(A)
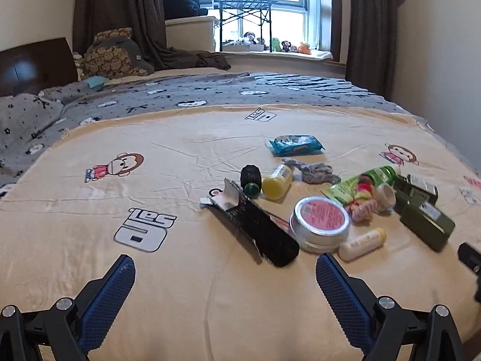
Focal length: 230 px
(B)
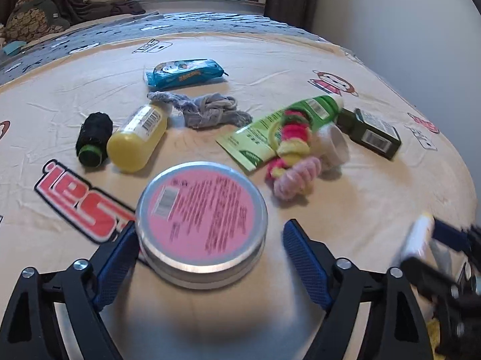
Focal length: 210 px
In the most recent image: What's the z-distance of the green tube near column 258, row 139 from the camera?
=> 166 mm
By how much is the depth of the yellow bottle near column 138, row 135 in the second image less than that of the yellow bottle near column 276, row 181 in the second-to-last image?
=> 147 mm
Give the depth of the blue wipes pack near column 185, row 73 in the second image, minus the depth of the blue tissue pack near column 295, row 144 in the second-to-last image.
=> -162 mm
